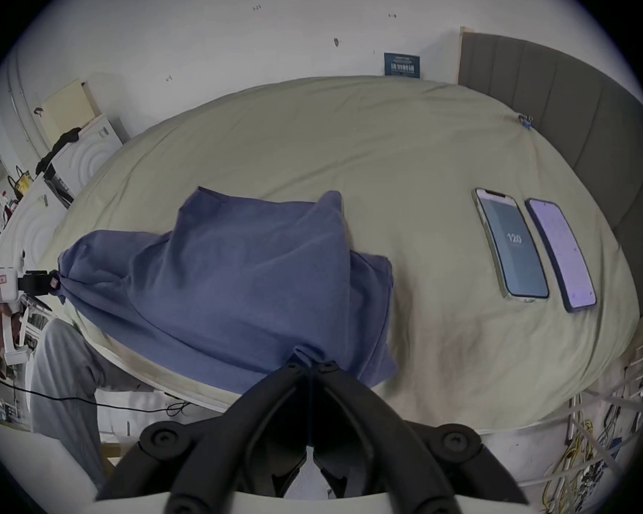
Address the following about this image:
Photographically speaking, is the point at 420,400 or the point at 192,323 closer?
the point at 420,400

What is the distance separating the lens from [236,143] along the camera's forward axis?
1.134 ft

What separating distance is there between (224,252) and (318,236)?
3.55 inches

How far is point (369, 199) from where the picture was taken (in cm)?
22.0

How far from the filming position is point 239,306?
153 mm

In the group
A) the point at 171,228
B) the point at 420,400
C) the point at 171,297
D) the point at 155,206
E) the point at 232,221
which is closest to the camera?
the point at 420,400

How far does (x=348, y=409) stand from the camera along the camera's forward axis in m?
0.060

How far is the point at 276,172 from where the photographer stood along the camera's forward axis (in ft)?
0.869

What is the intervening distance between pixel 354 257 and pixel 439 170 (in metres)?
0.184

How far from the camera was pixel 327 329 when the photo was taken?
134 millimetres

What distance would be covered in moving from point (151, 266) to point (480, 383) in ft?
1.134

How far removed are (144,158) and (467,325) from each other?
0.843 meters

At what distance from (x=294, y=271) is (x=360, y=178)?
148mm

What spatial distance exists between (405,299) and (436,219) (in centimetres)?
9.9

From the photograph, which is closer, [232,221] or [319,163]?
[232,221]

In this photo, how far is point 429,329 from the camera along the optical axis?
0.463 ft

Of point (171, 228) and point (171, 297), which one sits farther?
point (171, 228)

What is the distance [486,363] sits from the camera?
0.117 meters

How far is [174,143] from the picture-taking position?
457 mm

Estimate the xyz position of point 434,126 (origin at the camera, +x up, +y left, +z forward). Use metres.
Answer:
(0.240, -0.207, 0.302)

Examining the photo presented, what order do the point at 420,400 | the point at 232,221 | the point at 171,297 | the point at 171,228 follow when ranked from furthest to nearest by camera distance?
the point at 171,228
the point at 232,221
the point at 171,297
the point at 420,400

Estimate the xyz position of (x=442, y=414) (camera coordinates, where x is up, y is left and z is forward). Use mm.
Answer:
(-110, -87, 105)

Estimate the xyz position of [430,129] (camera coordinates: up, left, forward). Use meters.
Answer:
(0.226, -0.193, 0.296)
